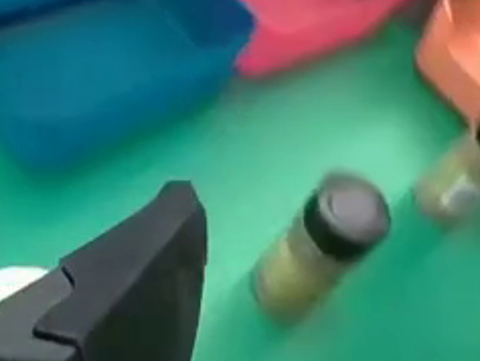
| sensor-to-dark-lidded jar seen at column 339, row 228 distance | 343 millimetres |
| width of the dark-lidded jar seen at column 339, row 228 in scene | 39 millimetres |
